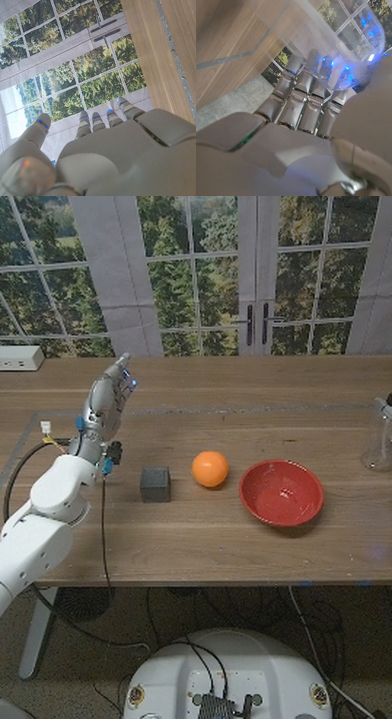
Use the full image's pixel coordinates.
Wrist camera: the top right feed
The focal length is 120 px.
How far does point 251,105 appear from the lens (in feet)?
1.884

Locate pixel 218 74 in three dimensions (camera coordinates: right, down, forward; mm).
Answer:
(-164, -48, 325)

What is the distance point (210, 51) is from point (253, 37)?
0.304 ft

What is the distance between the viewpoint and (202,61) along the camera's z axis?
0.787ft

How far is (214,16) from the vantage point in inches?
6.99

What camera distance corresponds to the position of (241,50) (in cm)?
30.5

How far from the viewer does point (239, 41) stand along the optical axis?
26.8 cm

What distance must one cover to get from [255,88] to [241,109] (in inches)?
5.15

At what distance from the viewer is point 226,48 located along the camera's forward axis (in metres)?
0.255

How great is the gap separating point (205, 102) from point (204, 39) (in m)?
0.282

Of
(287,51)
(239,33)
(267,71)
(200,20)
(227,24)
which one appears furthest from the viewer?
(267,71)

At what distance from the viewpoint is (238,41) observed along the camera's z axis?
26.3cm

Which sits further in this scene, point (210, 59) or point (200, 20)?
point (210, 59)

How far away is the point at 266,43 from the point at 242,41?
115mm

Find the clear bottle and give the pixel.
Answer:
[328,40]

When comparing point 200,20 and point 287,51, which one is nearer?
point 200,20

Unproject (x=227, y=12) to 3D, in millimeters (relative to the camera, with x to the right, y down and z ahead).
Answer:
(-81, -102, 186)

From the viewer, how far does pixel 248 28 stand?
249 millimetres
